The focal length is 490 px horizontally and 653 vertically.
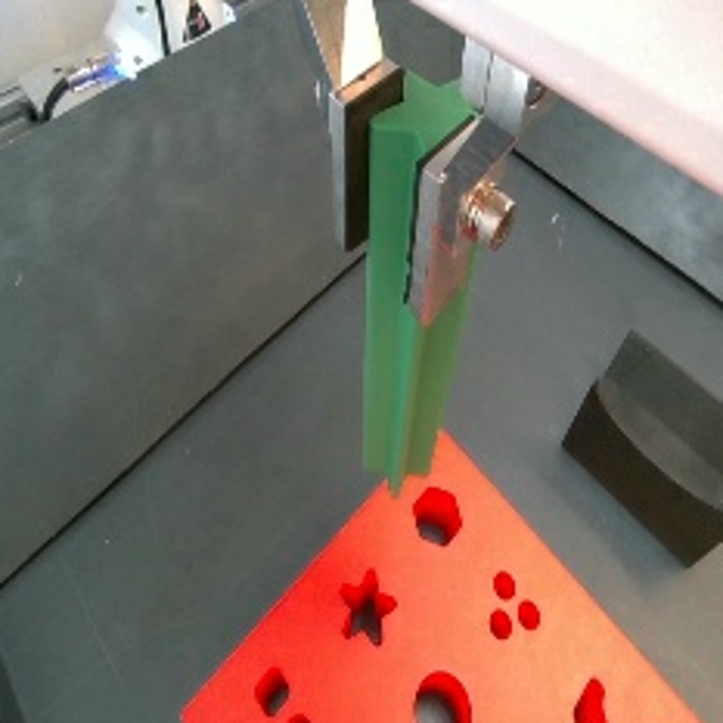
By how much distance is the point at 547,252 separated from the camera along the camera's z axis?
1.784ft

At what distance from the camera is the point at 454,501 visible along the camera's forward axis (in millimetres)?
362

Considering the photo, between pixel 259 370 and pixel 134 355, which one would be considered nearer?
pixel 134 355

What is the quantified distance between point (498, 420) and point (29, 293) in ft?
1.301

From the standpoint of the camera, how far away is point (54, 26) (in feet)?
2.046

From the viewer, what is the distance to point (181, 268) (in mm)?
428

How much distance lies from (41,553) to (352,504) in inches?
9.84

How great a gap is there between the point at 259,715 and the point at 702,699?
0.310 meters

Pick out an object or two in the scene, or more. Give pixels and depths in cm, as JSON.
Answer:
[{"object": "red block", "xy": [445, 640], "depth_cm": 31.5}]

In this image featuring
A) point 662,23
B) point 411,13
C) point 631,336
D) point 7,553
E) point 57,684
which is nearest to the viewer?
point 662,23

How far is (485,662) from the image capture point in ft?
1.014

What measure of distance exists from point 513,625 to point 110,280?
0.366m

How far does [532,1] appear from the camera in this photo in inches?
2.82

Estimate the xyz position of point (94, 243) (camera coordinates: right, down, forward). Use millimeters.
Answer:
(-217, -72, 394)

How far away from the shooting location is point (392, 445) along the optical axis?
0.223 m

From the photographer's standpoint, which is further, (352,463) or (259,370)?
(259,370)

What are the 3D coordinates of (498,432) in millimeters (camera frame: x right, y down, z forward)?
(124, 49, 440)

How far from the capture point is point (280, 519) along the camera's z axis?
1.320 ft
